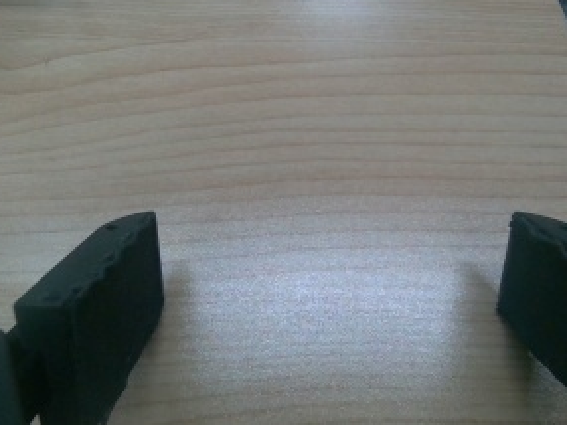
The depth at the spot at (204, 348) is 4 in.
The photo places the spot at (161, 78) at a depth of 6 in.
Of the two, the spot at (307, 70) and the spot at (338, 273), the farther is the spot at (307, 70).
